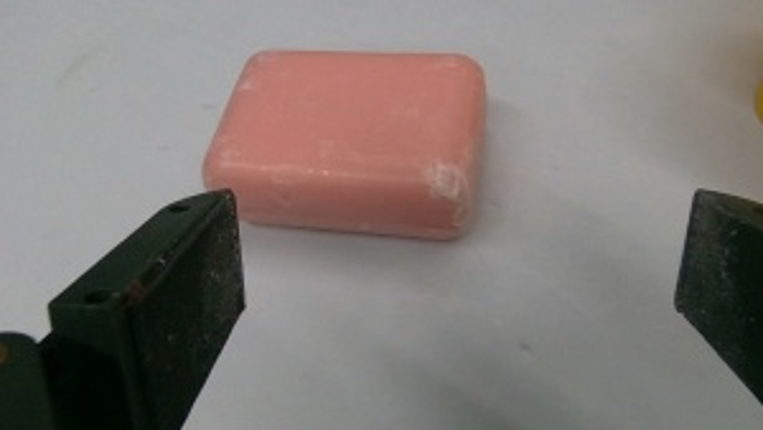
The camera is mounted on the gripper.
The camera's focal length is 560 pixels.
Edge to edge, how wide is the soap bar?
5.4 cm
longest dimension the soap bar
7.6 cm
